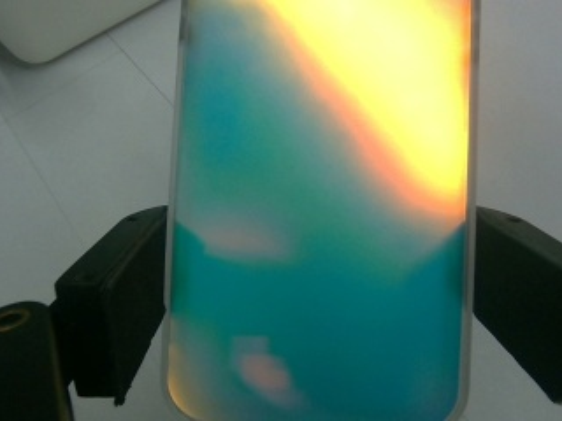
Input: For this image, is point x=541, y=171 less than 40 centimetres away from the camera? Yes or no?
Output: yes
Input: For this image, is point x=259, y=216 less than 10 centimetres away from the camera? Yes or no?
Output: yes
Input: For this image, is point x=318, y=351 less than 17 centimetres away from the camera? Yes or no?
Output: yes
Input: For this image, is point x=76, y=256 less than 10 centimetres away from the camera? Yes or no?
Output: no
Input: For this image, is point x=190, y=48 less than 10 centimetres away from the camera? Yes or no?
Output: yes
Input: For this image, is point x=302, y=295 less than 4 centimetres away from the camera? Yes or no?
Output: no
